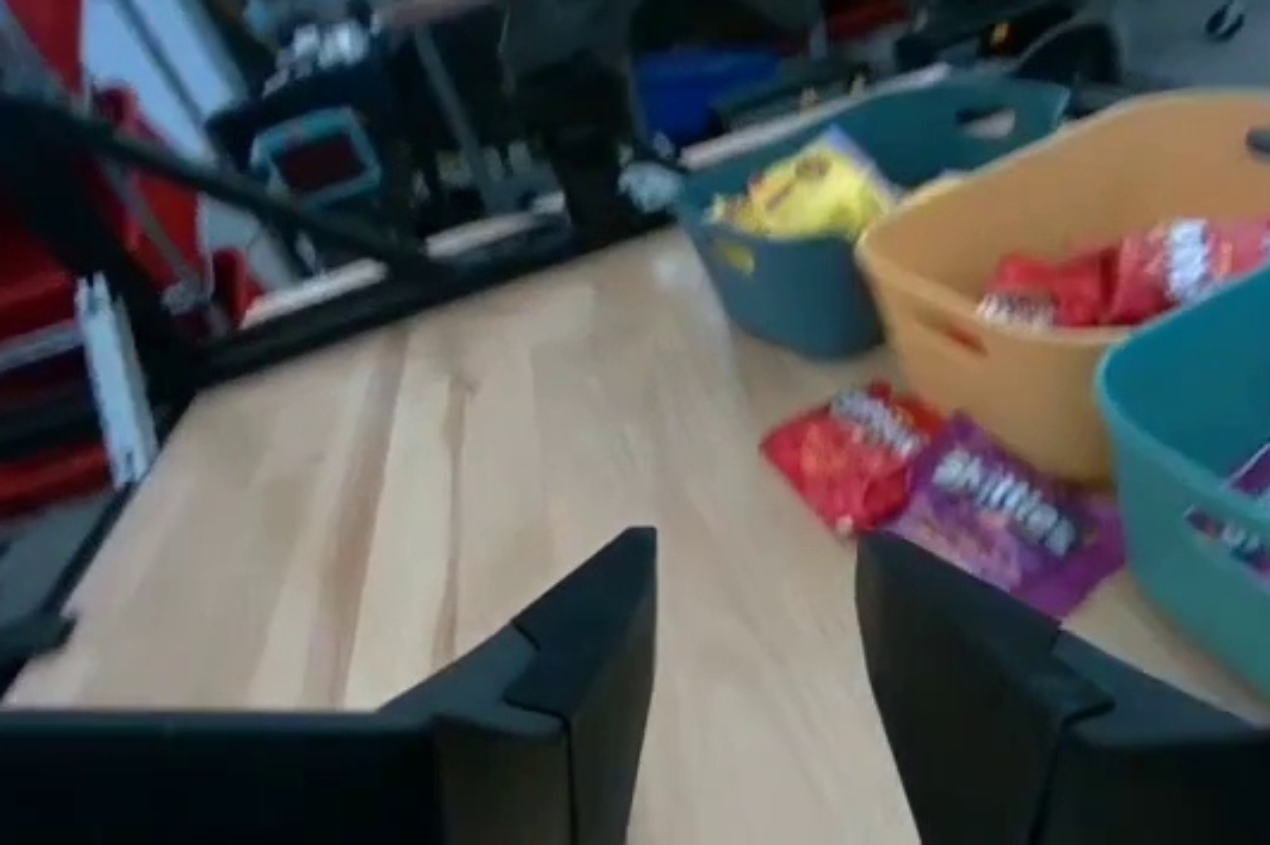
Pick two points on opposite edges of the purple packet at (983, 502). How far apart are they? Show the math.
Actual size ≈ 7.8 cm
Opposite edges: (914, 466), (1112, 571)
Apparent size = √((1112 - 914)² + (571 - 466)²) = 224 px
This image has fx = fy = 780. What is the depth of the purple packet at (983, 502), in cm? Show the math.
Distance from the camera = focal length · actual size / apparent size = 780 · 7.8 / 224 = 27.2 cm
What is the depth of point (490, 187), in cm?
251.9
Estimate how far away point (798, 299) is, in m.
0.398
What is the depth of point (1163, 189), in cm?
39.6
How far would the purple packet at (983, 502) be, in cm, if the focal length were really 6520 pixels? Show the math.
Distance from the camera = focal length · actual size / apparent size = 6520 · 7.8 / 224 = 227.0 cm
